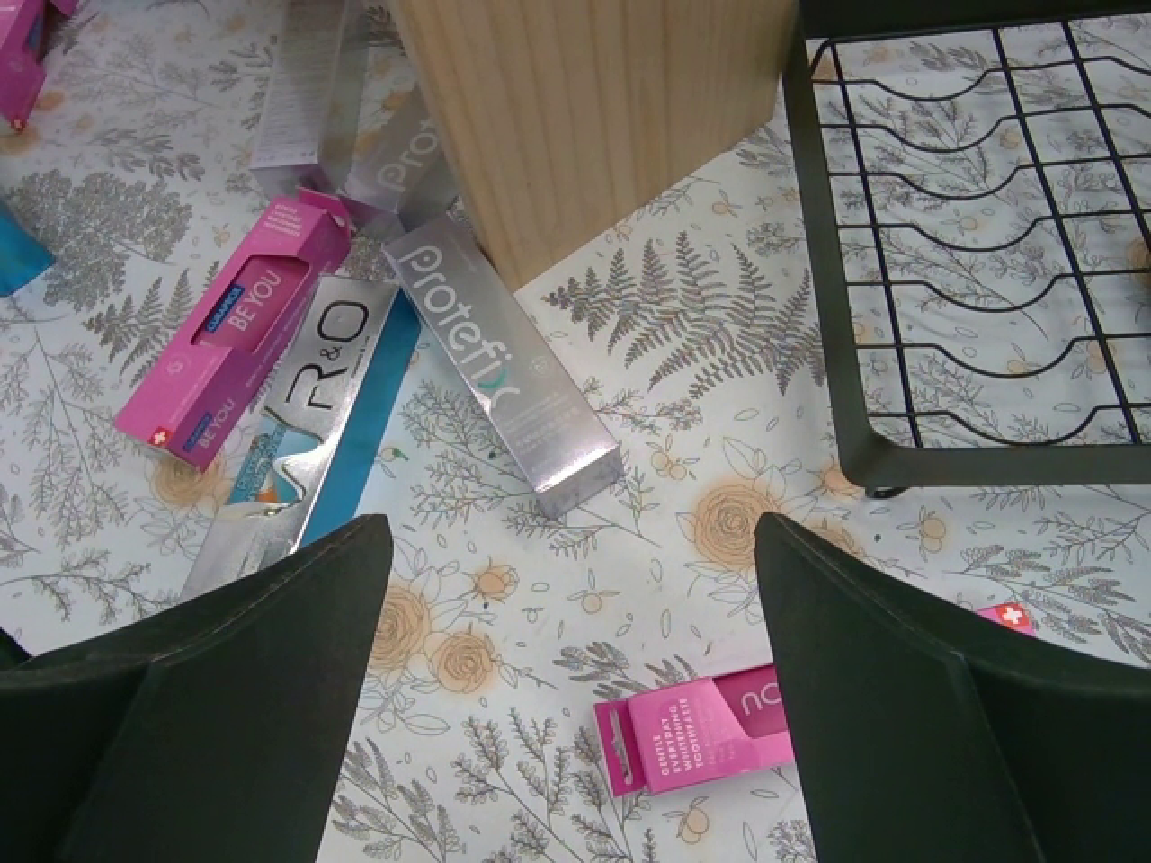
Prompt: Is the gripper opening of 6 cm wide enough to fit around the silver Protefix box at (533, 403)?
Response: Yes

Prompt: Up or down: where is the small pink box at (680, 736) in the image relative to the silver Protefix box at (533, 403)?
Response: down

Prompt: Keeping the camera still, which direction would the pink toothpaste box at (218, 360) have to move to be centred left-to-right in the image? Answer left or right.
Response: right

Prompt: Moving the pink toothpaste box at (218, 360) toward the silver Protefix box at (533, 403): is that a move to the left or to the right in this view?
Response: right

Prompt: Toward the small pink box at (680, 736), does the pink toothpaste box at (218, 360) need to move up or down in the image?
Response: down

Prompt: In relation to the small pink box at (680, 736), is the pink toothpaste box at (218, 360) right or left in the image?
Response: left

